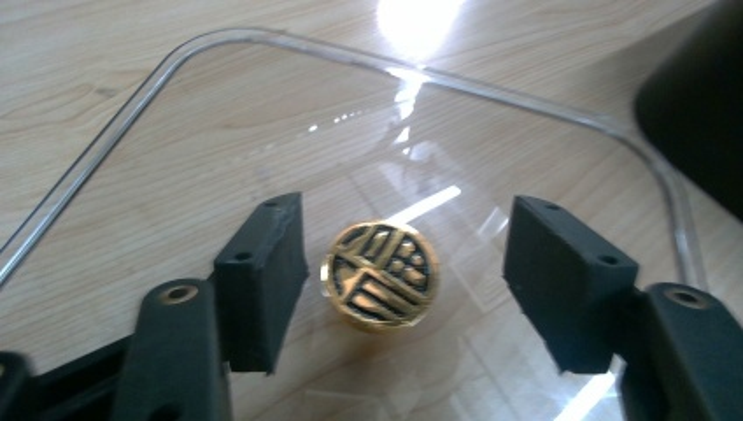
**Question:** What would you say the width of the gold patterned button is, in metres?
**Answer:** I'd estimate 0.033 meters.

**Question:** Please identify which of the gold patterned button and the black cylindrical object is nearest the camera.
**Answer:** The gold patterned button is closer to the camera.

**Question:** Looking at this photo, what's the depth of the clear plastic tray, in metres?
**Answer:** About 0.172 meters from the camera.

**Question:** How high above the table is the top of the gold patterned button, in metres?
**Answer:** It reaches 0.034 meters.

